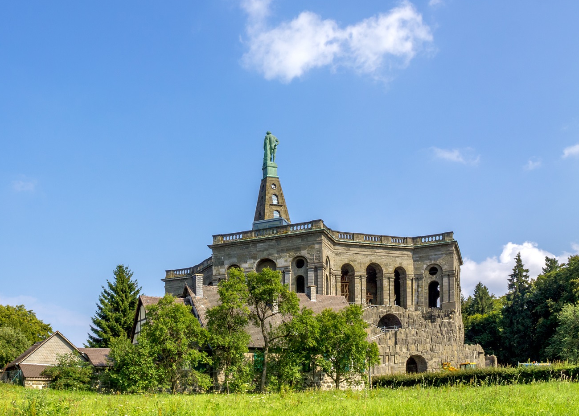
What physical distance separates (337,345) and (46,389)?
15367mm

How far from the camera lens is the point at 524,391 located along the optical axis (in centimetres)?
2281

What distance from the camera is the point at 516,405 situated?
63.7 feet

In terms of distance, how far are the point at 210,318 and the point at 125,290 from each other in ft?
76.2

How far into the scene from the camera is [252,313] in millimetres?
37934

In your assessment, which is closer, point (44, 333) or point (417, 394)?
point (417, 394)

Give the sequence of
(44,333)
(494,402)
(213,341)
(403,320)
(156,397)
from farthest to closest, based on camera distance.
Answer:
(44,333) > (403,320) > (213,341) > (156,397) > (494,402)

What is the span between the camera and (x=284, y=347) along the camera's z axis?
3734 cm

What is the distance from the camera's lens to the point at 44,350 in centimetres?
4560

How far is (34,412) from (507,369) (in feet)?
78.3

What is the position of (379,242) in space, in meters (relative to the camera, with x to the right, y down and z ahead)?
(8.24, 3.15, 62.60)

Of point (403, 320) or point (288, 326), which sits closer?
point (288, 326)

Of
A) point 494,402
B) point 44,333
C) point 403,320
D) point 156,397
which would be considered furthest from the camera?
point 44,333

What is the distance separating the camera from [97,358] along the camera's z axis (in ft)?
144

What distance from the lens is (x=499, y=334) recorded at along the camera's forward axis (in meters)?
65.7

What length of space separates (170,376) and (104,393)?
3781 millimetres

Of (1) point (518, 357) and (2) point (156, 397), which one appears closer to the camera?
(2) point (156, 397)

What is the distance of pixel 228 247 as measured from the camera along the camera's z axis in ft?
199

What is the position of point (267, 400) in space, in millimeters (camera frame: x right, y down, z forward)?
(-734, 6342, 22514)

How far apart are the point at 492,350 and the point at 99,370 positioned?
1554 inches

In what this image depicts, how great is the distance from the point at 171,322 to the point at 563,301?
3586 centimetres

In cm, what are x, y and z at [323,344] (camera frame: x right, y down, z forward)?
(184, 743, 3713)

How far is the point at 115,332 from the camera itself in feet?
188
